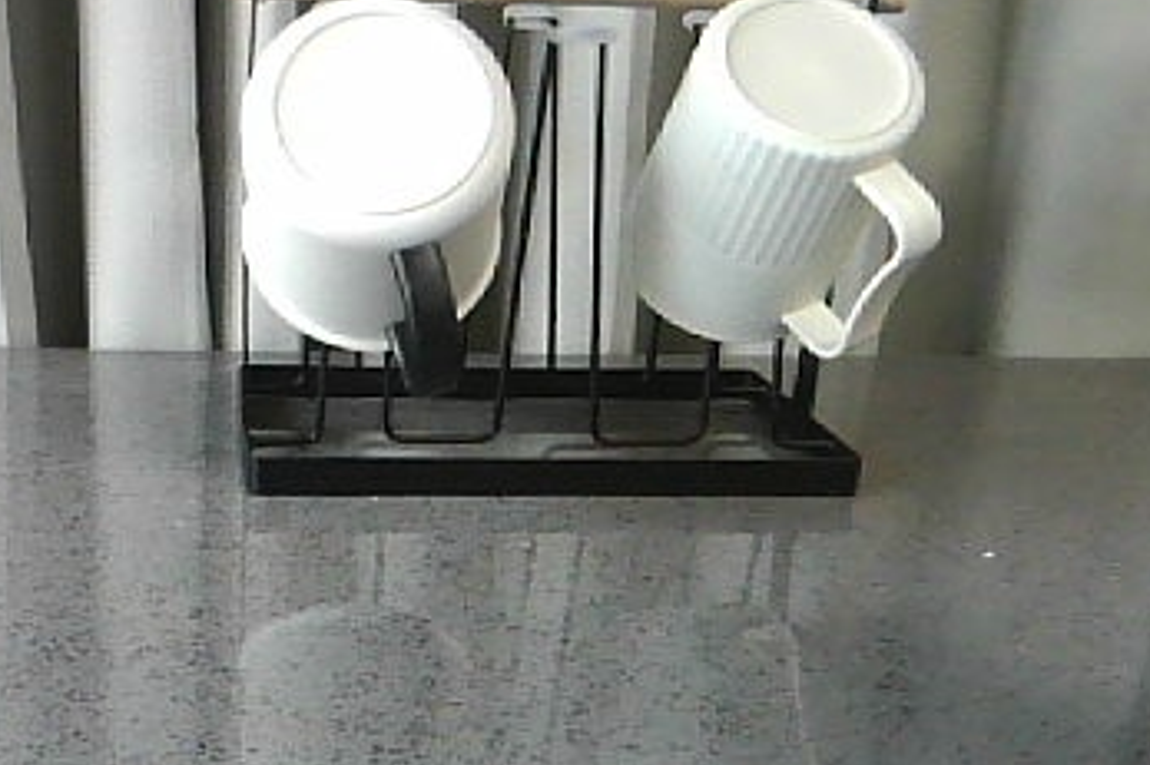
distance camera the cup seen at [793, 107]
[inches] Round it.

Roughly 20 in.

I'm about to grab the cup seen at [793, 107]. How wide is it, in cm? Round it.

Roughly 10 cm.

